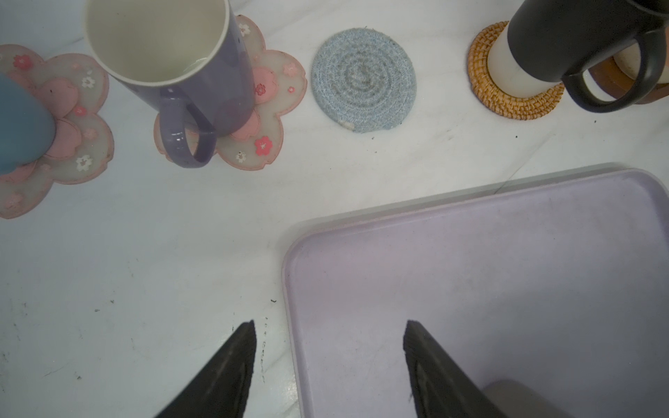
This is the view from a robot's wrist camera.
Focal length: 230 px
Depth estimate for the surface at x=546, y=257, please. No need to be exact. about 23 centimeters
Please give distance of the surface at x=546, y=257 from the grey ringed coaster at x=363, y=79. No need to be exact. about 24 centimeters
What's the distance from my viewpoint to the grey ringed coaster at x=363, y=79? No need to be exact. about 24 centimeters
